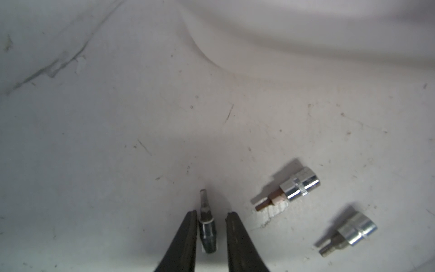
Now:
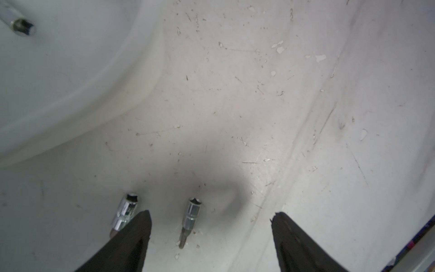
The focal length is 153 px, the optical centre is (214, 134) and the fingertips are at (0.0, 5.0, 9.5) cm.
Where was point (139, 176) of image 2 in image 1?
[318, 157]
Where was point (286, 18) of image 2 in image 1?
out of view
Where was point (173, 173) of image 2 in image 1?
[352, 175]
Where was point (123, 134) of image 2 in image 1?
[330, 106]
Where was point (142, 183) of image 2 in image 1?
[317, 166]
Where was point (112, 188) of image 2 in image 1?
[288, 152]
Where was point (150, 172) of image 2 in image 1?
[331, 159]
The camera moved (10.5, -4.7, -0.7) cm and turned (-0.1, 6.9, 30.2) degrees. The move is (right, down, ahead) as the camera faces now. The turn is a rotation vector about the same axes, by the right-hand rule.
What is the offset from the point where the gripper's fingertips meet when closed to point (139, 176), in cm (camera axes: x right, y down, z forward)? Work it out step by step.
In image 1: (318, 157)
Lens distortion: small
Without the rotation = (318, 157) rotated by (0.1, -6.9, -30.2) degrees = (291, 108)
Disparity in x = 291 - 139 = 152 px
Pixels from centre = 291 - 214 = 77 px
Depth = (focal length * move right - pixels from centre * move ahead) / disparity = (153 * 10.5 - 77 * (-0.7)) / 152 = (1606.5 - (-53.9)) / 152 = 1660.4 / 152 = 10.9 cm
Right of the camera ≈ -5.3 cm
Down from the camera ≈ 2.8 cm
From the fingertips = (right, down, depth) - fingertips = (-5.3, 2.8, 10.9) - (0.0, 5.0, 9.5) = (-5.3, -2.2, 1.4) cm
Between the fingers? no
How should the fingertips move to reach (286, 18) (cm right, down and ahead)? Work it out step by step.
In image 1: out of view, so can't triangulate
Depth ≈ 12.2 cm
Right of the camera ≈ 5.8 cm
Down from the camera ≈ -8.7 cm
From the fingertips = (right, down, depth) - fingertips = (5.8, -8.7, 12.2) - (0.0, 5.0, 9.5) = (5.8, -13.7, 2.7) cm
Between the fingers? no
